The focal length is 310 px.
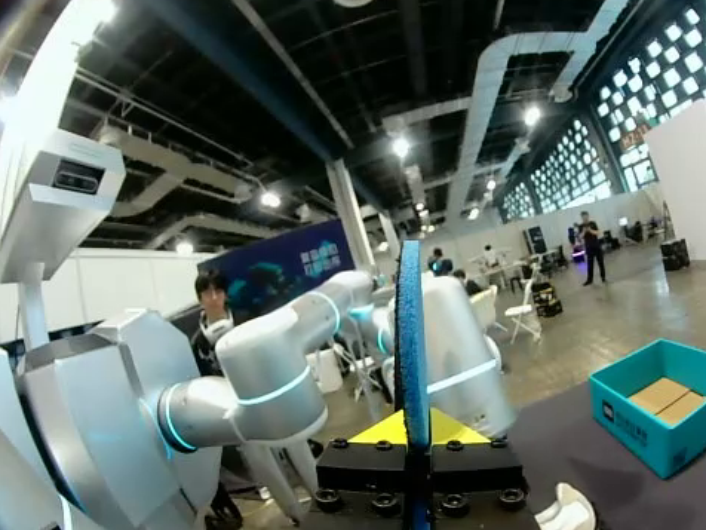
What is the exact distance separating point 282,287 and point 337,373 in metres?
3.000

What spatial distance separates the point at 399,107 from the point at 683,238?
19.289 ft

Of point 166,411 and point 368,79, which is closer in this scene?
point 166,411

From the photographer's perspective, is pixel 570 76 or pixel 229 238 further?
pixel 229 238

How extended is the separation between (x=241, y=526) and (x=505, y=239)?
22.867 feet

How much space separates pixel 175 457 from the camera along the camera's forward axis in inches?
16.68

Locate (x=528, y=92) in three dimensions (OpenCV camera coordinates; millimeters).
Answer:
(3628, -4013, 5414)

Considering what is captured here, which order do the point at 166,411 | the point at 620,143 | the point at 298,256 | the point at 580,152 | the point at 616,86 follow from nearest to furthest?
1. the point at 166,411
2. the point at 298,256
3. the point at 616,86
4. the point at 620,143
5. the point at 580,152

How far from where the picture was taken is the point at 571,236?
19.473ft

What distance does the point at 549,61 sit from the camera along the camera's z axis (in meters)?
4.349

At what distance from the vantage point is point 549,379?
232.7 centimetres

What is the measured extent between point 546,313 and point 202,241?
7.178 metres

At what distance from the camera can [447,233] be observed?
21.951 feet

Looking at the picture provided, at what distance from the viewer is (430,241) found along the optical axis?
670.4cm

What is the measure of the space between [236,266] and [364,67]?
4126mm

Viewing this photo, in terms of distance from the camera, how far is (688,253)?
2903mm

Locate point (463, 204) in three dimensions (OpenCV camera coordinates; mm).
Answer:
(2481, -1439, 6773)

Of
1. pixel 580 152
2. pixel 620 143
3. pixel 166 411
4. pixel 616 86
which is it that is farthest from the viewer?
pixel 580 152

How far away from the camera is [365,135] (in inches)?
247.61

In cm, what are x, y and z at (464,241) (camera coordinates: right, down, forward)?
(244.0, -55.1, 655.9)

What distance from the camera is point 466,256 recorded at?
257.09 inches

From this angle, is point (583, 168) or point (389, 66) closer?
point (389, 66)

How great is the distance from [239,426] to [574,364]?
3.088m
